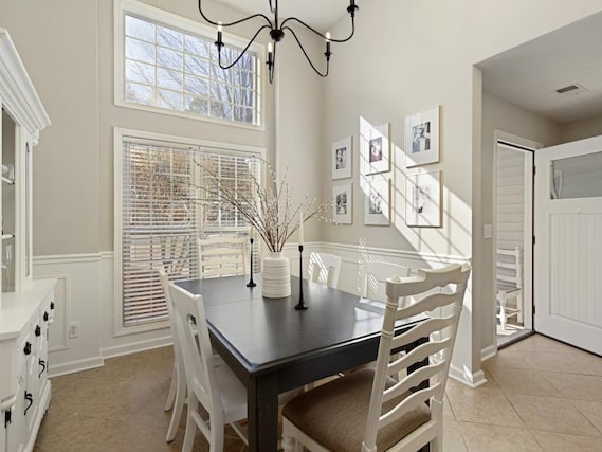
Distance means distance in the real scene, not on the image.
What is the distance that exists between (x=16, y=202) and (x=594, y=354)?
4.69 metres

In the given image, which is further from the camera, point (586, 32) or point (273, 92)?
point (273, 92)

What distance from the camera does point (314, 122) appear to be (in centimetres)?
413

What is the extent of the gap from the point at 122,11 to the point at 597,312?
209 inches

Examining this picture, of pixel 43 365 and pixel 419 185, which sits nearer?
pixel 43 365

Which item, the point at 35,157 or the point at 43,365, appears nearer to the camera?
the point at 43,365

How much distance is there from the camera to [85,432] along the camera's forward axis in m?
1.93

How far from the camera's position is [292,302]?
1912mm

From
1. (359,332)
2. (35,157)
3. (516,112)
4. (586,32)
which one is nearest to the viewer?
(359,332)

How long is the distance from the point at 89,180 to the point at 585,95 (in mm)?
4696

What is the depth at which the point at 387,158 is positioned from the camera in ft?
10.2

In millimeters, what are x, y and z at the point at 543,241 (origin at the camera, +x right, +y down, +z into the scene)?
(2667, 175, 3317)

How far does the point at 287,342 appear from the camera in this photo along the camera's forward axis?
1.28 metres

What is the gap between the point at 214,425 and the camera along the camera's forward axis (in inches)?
51.6

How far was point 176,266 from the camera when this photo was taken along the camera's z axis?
3.28 metres

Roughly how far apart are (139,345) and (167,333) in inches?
10.6

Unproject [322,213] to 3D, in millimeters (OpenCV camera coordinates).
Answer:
(292, -168, 4128)

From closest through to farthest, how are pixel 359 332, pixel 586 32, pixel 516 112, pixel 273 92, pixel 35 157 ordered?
pixel 359 332 < pixel 586 32 < pixel 35 157 < pixel 516 112 < pixel 273 92

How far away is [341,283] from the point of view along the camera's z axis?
3.86 meters

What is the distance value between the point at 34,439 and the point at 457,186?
125 inches

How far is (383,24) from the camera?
3.15 metres

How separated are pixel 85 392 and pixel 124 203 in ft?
5.20

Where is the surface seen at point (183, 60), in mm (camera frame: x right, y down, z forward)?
(-1263, -1789, 3439)
